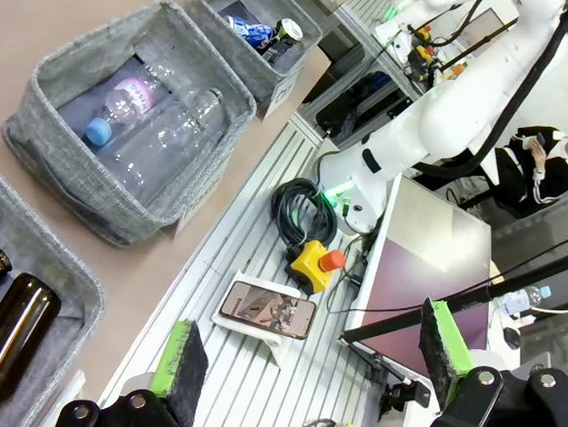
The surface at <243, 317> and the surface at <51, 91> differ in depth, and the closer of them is the surface at <51, 91>.
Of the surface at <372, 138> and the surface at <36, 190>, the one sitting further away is the surface at <372, 138>.
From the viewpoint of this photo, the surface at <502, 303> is 44.7 inches away.
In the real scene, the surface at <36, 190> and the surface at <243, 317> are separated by 14.7 inches, point to point.
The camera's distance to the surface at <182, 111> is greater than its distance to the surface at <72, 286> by 8.7 inches.
